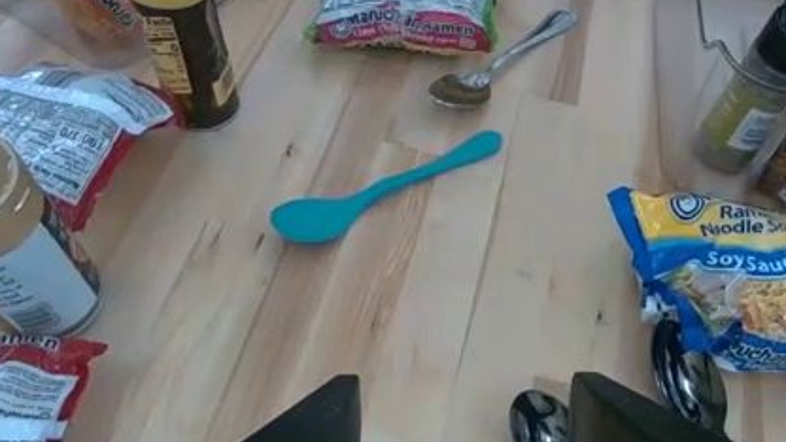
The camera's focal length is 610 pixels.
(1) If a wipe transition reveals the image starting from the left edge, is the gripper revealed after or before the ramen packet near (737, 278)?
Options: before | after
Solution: before
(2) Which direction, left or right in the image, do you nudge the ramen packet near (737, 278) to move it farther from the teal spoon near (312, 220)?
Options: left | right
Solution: right
